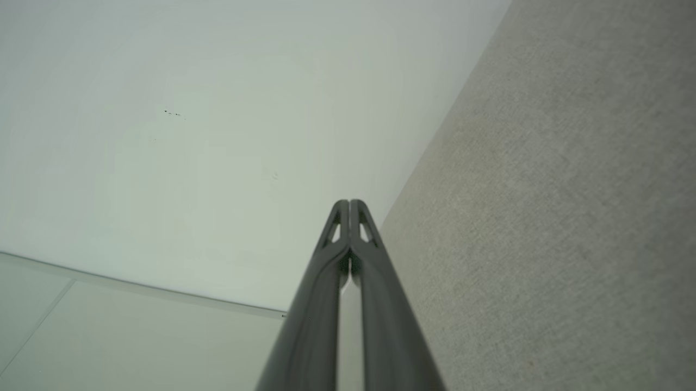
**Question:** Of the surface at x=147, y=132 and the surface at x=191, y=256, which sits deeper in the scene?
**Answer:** That's the surface at x=191, y=256.

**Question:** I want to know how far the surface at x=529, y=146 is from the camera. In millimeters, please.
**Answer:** That's 201 millimeters.

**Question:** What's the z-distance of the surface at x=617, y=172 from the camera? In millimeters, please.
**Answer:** It's 138 millimeters away.

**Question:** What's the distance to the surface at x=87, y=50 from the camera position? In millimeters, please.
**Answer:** It's 525 millimeters away.

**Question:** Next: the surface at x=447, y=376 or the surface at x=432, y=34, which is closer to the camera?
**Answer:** The surface at x=447, y=376, it seems.

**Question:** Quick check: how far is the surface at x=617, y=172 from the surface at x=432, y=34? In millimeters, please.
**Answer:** Looks like 449 millimeters.

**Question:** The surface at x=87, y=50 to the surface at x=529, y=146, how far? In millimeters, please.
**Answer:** About 798 millimeters, straight-line.

